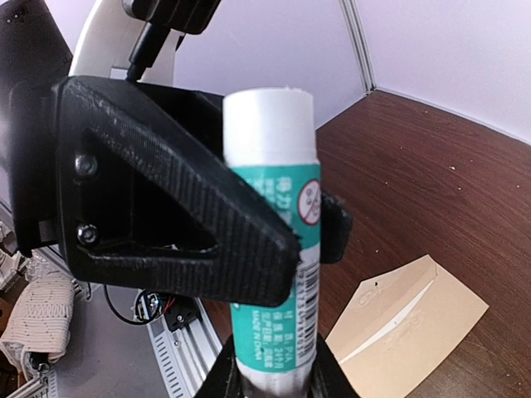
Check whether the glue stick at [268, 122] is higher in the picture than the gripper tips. Yes.
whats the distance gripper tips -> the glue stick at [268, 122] The fingertips are 8 centimeters from the glue stick at [268, 122].
